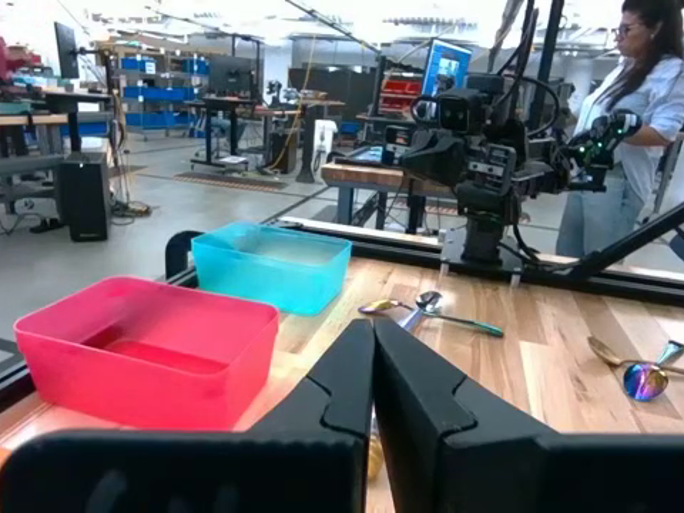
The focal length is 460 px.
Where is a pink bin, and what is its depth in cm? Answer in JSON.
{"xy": [174, 351], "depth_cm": 46.4}
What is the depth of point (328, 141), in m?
4.744
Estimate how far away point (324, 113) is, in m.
4.749
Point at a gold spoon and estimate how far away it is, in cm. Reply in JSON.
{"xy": [602, 349], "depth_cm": 51.7}
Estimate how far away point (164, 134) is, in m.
5.513
